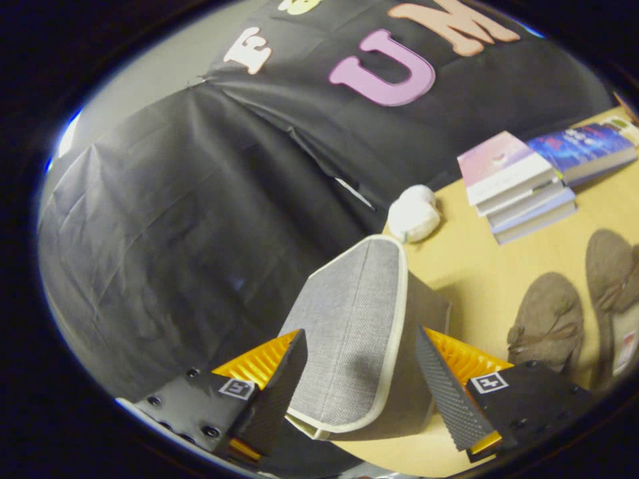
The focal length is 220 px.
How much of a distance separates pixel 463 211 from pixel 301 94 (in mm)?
766

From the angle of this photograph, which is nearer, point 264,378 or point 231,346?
point 264,378

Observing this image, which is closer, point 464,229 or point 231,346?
point 464,229

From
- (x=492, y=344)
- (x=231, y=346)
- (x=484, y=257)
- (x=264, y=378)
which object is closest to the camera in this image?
(x=264, y=378)

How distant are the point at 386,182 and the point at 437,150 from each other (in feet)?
0.84

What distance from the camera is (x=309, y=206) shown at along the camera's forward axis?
0.79 meters

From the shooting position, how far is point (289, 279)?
0.65 metres

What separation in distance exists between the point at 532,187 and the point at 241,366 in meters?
0.40

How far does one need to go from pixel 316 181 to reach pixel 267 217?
0.886 ft

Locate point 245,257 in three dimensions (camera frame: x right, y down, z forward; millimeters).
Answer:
(-223, 59, 625)

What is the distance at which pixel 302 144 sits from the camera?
846 mm

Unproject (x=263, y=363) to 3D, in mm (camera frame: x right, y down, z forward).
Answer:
(-32, 71, 92)

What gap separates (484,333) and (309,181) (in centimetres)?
77.2

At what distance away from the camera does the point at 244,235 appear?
644 mm

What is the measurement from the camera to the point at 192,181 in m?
0.62

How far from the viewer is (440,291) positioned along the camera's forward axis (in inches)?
13.20

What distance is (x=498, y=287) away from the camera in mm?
233

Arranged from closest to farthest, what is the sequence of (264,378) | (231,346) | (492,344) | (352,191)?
(264,378) → (492,344) → (231,346) → (352,191)

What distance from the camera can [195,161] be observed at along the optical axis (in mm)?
652

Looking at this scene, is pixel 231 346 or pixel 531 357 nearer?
pixel 531 357

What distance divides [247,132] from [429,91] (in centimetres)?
70.8

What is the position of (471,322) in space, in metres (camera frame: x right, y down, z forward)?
(0.213, 0.139, 0.237)

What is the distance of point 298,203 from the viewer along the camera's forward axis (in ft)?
2.57
